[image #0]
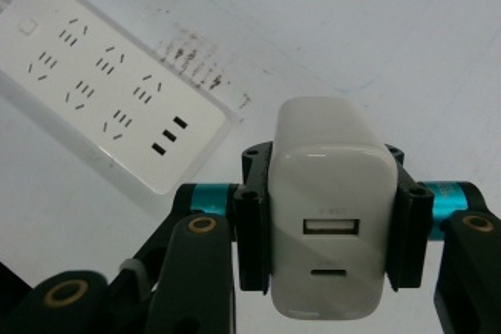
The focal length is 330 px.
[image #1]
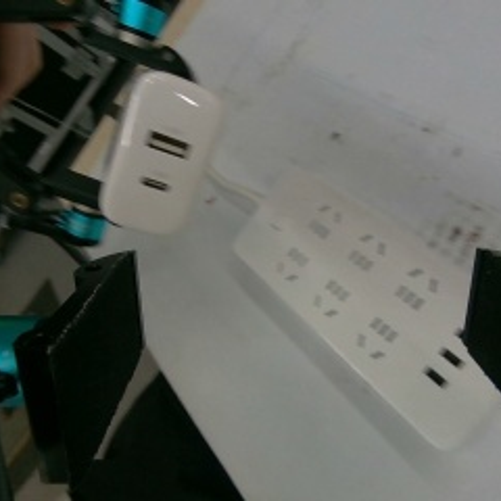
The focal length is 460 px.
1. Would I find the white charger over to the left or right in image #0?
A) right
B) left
A) right
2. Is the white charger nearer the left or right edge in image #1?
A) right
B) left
B) left
